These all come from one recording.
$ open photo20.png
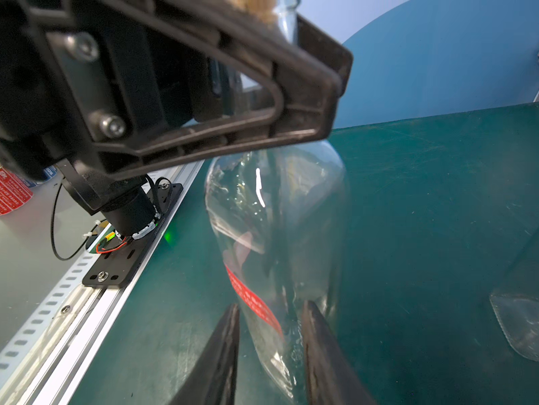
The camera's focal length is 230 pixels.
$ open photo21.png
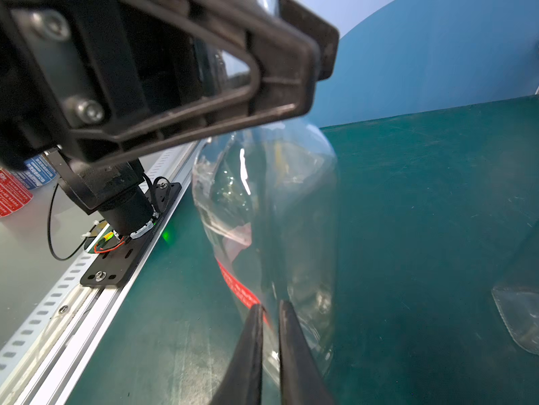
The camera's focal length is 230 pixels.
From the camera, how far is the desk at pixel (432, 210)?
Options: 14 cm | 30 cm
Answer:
30 cm
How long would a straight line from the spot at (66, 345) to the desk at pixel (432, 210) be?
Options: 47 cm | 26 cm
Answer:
47 cm
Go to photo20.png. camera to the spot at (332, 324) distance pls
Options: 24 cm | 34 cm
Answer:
24 cm
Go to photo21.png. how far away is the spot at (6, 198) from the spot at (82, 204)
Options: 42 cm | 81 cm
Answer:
42 cm
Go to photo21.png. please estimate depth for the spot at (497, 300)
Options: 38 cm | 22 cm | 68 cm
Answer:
22 cm
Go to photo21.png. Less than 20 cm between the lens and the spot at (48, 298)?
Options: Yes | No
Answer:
No
